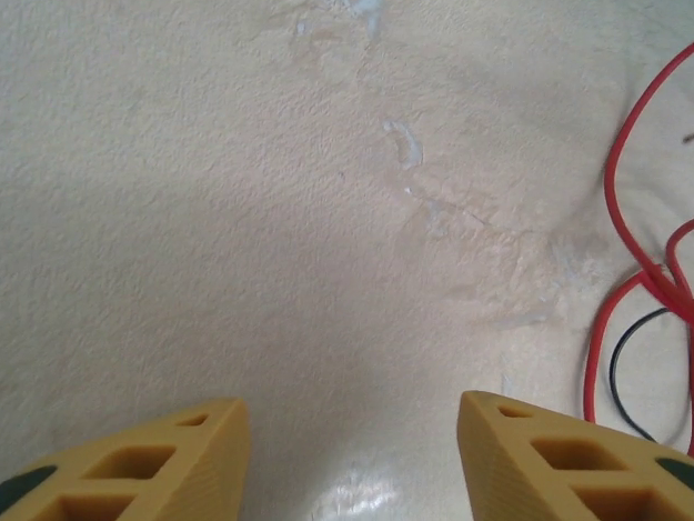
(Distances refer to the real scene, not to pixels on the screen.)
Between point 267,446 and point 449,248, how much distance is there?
0.071 metres

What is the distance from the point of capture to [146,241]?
0.298 ft

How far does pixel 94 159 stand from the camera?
0.288ft

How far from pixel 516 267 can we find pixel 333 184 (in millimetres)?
66

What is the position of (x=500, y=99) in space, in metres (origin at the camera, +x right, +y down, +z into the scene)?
(0.049, -0.052, 0.138)

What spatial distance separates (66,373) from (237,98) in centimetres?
6.9

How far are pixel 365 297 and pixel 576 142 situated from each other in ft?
0.332

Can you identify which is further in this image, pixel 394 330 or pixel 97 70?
pixel 394 330

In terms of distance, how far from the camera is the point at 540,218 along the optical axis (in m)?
0.142

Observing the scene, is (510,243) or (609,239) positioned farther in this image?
(609,239)

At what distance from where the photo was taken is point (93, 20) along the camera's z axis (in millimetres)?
89

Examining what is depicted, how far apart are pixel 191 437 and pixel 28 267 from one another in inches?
1.80

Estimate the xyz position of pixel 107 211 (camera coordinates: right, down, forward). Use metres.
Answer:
(-0.049, -0.010, 0.088)

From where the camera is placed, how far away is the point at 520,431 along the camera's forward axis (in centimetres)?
7.2

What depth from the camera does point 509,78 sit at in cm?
14.1

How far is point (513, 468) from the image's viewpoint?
6.5cm

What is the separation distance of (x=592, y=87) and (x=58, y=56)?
16.8 centimetres

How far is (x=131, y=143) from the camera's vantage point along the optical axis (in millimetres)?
91

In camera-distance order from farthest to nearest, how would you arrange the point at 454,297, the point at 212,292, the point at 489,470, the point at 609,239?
the point at 609,239 → the point at 454,297 → the point at 212,292 → the point at 489,470

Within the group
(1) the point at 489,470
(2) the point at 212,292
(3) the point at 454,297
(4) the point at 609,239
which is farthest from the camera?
(4) the point at 609,239

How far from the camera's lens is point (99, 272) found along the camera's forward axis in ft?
0.285

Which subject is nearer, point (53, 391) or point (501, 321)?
point (53, 391)

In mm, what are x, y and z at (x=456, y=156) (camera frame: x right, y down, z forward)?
(33, -31, 129)
